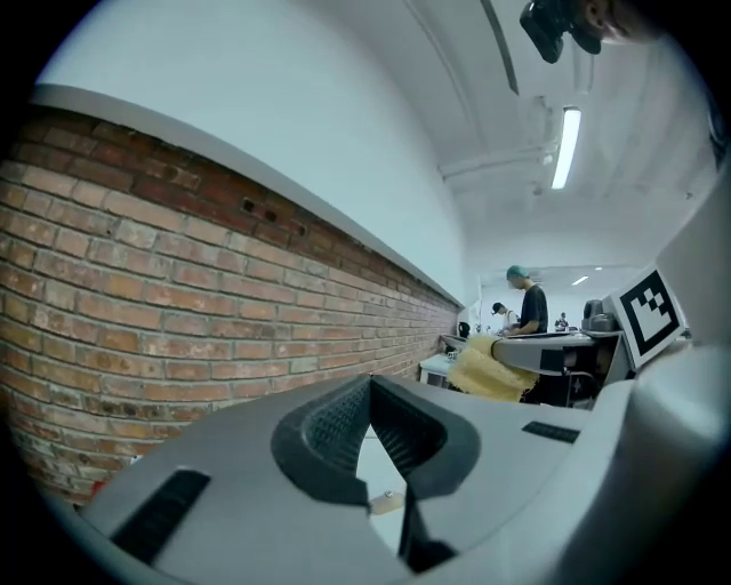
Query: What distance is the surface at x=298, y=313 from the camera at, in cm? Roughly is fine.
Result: Roughly 56 centimetres.
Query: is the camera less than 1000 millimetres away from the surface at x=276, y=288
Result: Yes.
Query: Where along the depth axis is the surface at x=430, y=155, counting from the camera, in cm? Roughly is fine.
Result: Roughly 143 centimetres.
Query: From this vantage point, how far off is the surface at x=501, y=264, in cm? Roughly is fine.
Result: Roughly 268 centimetres.
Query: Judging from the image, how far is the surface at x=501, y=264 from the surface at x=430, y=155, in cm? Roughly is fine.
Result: Roughly 238 centimetres.
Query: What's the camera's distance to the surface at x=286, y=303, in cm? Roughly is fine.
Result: Roughly 52 centimetres.
